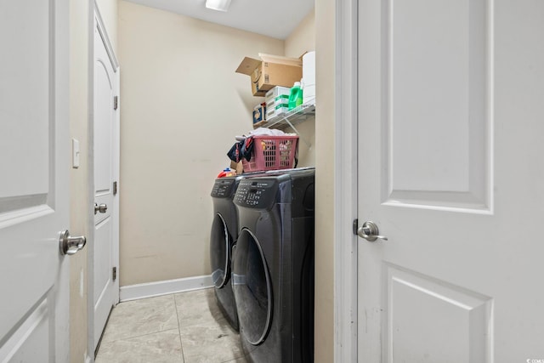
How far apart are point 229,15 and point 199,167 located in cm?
151

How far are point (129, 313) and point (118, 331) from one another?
10.5 inches

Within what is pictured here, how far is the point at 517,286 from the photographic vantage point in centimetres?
54

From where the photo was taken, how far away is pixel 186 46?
2518mm

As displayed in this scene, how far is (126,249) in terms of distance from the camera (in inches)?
90.5

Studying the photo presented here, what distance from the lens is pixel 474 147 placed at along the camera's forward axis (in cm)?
62

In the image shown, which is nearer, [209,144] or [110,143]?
[110,143]

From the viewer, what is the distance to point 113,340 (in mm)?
1698

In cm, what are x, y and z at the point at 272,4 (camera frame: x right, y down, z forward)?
(0, -160, 231)

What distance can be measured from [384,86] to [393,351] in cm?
85

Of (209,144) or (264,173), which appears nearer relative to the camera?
(264,173)

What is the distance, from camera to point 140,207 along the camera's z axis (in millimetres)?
2357

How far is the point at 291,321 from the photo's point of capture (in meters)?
1.10

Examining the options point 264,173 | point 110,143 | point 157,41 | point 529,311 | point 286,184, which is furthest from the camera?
point 157,41

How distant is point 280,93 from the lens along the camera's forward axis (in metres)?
2.25

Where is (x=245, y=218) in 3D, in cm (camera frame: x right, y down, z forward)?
(-14, 20, 134)

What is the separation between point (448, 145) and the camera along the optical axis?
0.67 metres

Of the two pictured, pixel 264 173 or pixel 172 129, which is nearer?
pixel 264 173

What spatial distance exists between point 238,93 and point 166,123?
2.68 feet

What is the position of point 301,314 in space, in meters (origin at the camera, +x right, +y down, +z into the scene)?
(0.13, 0.59, 1.12)

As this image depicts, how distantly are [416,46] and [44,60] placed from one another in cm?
97

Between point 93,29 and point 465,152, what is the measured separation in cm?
182

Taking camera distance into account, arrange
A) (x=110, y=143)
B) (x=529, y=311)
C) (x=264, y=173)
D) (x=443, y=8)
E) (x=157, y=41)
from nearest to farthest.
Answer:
(x=529, y=311) < (x=443, y=8) < (x=264, y=173) < (x=110, y=143) < (x=157, y=41)
